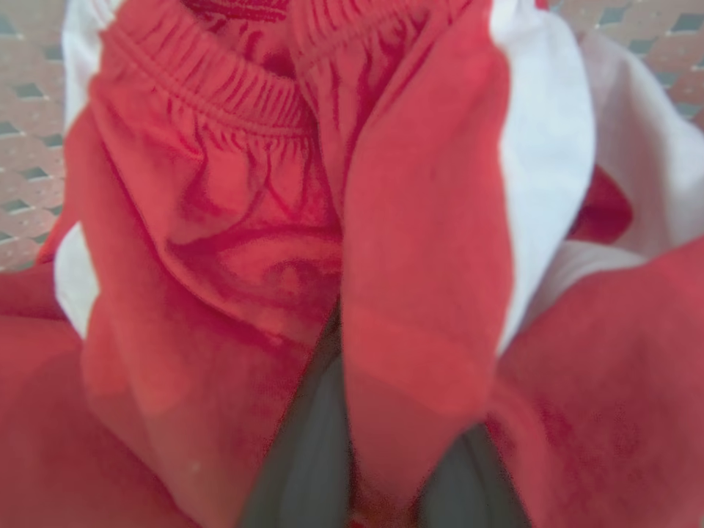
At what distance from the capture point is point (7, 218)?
0.421 ft

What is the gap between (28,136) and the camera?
0.117 meters

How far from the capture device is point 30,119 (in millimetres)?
114

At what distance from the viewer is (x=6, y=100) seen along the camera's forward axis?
10.4 cm
